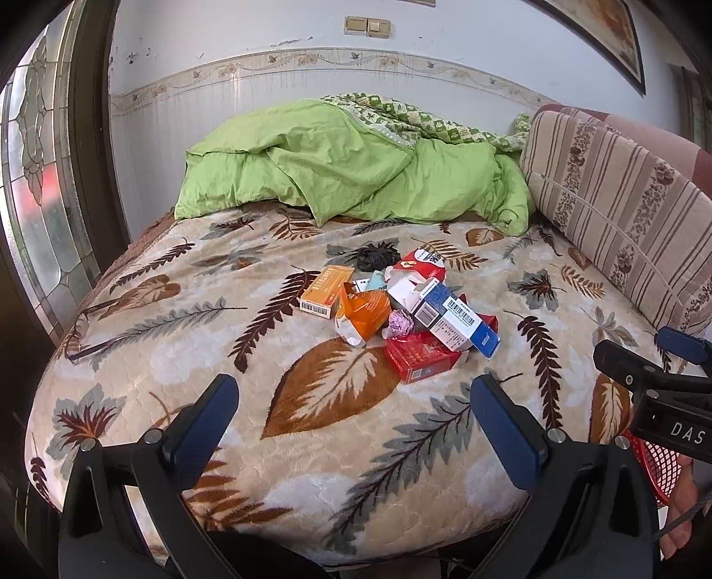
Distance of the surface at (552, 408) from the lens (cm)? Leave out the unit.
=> 24.0
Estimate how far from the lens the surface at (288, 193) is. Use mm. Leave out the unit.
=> 610
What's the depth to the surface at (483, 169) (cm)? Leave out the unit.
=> 69.2
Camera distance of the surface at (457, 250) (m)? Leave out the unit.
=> 0.576
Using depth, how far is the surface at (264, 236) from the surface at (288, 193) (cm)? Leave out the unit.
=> 12.3
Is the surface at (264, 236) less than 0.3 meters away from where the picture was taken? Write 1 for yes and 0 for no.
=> 0
